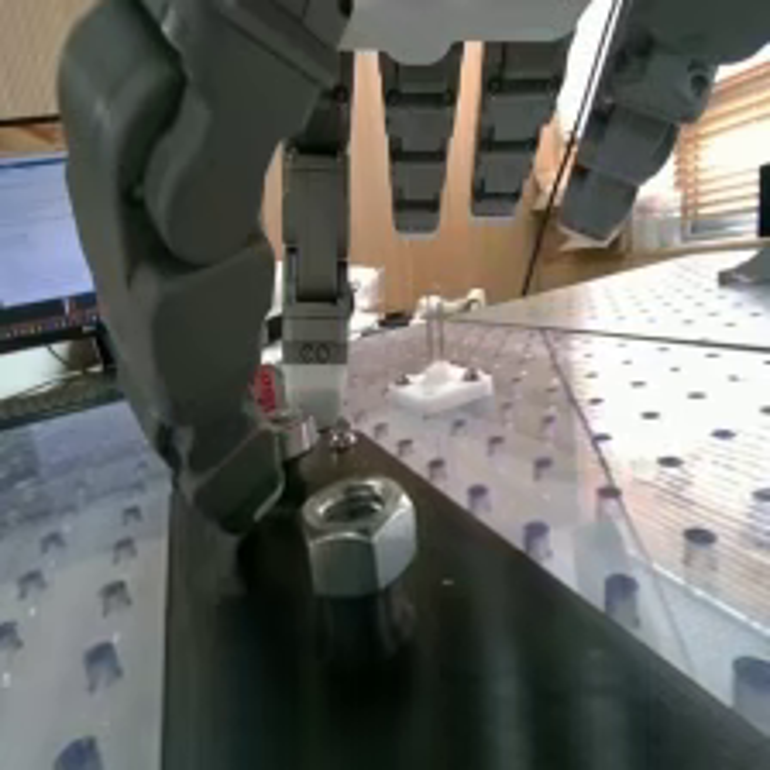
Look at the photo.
(1) If this camera image were flipped horizontally once, which side of the nut at pixel 359,534 would the rectangular monitor at pixel 46,283 be on: right or left?
Solution: right
(2) Pulling a blind down over this picture from the top, which disappears first: the rectangular monitor at pixel 46,283 or the nut at pixel 359,534?
Solution: the rectangular monitor
(3) Does moving the rectangular monitor at pixel 46,283 to the image centre require increasing its x-coordinate?
Solution: yes
